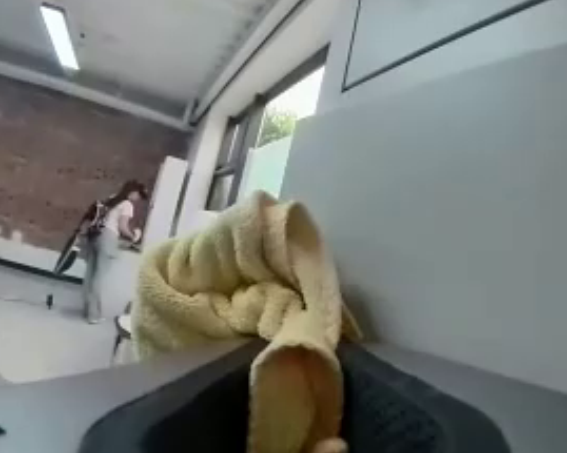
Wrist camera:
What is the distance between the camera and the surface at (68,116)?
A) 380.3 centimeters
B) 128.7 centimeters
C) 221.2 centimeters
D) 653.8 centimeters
A
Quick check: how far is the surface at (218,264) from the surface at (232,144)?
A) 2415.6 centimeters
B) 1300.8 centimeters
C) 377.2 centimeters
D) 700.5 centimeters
C
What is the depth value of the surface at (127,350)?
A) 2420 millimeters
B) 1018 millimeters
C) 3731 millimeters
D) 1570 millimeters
A
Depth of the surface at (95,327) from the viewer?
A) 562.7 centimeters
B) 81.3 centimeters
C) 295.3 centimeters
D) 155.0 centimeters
C
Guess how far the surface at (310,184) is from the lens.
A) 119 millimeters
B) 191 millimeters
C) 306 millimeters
B
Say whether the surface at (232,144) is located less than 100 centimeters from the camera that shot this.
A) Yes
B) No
B
